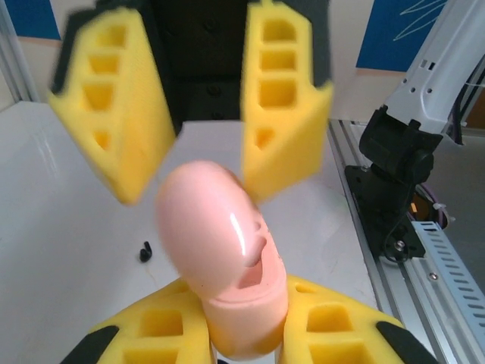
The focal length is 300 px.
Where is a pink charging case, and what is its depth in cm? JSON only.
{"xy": [217, 243], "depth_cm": 5.8}
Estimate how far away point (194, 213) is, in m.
0.061
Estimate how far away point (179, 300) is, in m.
0.071
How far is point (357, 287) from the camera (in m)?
0.347
